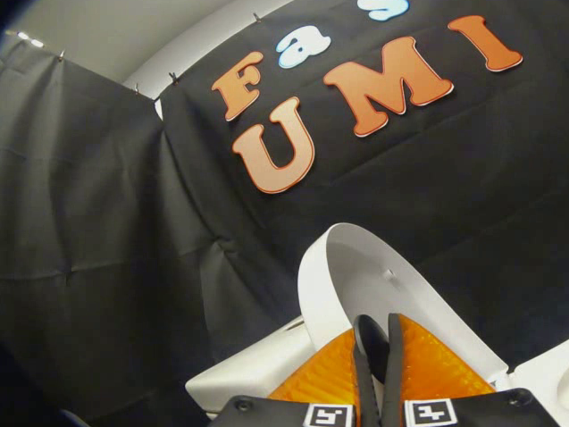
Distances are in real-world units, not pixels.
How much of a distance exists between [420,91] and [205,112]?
0.97m

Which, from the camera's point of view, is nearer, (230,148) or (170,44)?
(230,148)

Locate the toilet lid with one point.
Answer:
(372, 288)

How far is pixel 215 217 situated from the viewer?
4.009 ft

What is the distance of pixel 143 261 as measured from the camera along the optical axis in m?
1.00

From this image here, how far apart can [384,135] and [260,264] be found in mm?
704

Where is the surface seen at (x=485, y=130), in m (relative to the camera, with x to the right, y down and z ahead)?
(0.589, -0.295, 0.698)

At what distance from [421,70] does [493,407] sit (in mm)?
1050

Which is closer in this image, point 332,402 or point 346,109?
point 332,402

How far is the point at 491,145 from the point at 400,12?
749mm

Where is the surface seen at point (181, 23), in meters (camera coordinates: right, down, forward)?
(-0.808, -1.332, 1.425)

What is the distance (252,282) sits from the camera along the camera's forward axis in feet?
3.70

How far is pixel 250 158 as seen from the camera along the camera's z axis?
113.5 cm

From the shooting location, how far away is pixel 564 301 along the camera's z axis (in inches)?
21.39

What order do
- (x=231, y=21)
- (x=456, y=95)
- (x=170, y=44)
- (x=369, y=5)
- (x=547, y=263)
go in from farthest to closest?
(x=170, y=44), (x=231, y=21), (x=369, y=5), (x=456, y=95), (x=547, y=263)

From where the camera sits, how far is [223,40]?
4.328 feet

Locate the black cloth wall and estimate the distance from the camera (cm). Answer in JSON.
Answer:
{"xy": [514, 167], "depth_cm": 65.1}

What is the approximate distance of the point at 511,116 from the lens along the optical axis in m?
0.66

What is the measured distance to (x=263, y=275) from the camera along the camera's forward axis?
111.6cm
